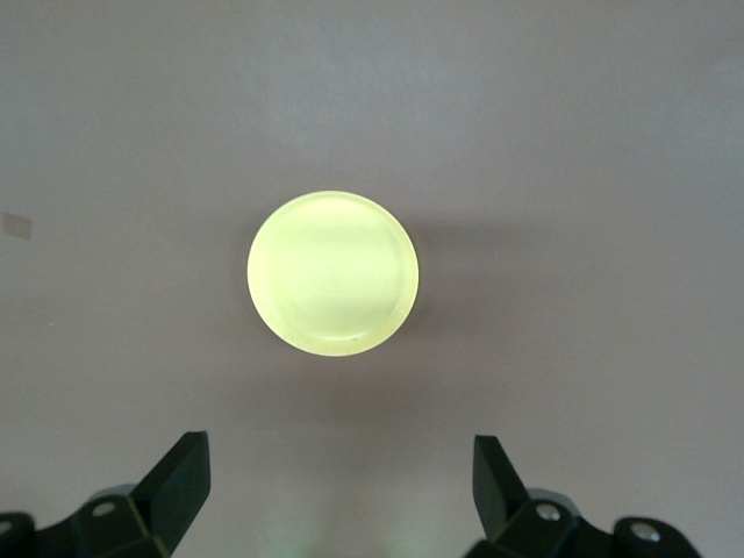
the yellow plate at (331, 260) up/down from approach axis (gripper frame) (m; positive means up): 0.042
the yellow plate at (331, 260) distance along gripper axis (m): 0.345
L/R offset to the yellow plate at (331, 260) (m; use signs: + is left): 0.034
